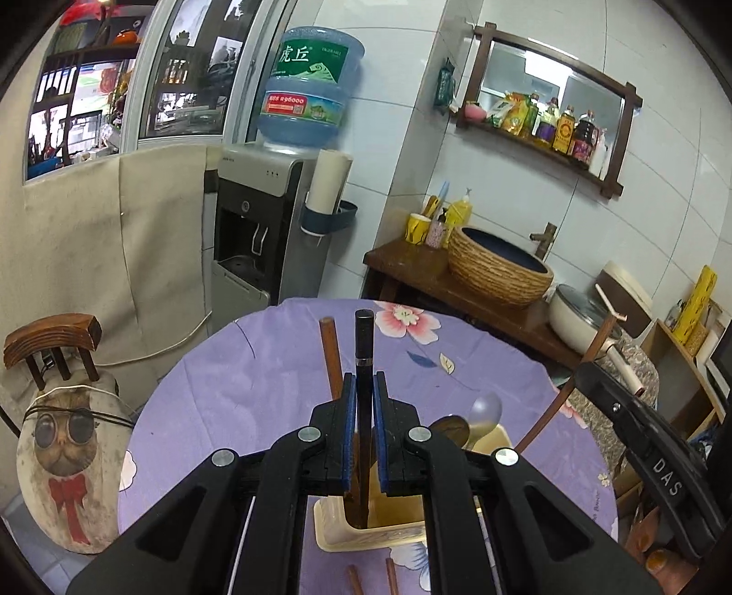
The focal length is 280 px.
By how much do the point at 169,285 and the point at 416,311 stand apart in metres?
0.796

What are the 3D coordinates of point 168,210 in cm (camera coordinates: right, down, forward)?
(-59.5, -29.3, 65.6)

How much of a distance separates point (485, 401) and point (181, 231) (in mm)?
929

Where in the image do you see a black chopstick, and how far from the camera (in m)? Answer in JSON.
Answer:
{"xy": [363, 339], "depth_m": 0.113}

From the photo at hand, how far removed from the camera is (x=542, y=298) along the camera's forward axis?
96.5 centimetres

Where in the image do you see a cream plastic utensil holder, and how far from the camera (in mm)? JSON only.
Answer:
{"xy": [366, 533], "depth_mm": 118}

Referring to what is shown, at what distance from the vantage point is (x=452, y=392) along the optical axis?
439mm

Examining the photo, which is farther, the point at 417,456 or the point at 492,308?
the point at 492,308

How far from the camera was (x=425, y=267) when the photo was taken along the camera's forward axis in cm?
88.7

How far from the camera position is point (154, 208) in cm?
60.9

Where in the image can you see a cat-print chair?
[63,458]

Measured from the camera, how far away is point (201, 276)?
90.2 cm

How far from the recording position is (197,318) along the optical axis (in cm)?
96.9

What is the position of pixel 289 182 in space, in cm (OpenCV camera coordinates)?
(-19.2, -31.8, 64.2)

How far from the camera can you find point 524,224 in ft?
3.240

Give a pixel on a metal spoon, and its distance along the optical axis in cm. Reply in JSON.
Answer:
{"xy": [484, 412], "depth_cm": 19.7}

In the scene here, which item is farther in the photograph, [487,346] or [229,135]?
[229,135]

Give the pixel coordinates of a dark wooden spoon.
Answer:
(450,428)

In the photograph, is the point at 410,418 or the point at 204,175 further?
the point at 204,175

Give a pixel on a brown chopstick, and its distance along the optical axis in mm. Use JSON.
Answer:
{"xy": [330, 352], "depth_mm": 143}

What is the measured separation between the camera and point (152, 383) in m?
0.829

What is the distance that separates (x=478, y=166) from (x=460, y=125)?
0.190m

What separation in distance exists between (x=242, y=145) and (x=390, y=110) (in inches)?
18.47
